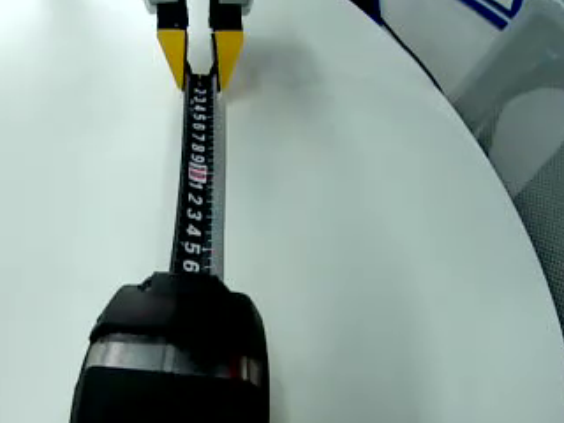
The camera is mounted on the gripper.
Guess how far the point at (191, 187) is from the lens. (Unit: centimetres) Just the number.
20.8
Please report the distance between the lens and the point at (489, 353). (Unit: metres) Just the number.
0.186
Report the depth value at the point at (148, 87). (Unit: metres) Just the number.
0.291
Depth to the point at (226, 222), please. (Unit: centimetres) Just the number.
20.4
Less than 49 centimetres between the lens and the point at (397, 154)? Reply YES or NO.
YES
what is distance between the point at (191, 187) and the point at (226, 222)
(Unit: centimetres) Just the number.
2.9
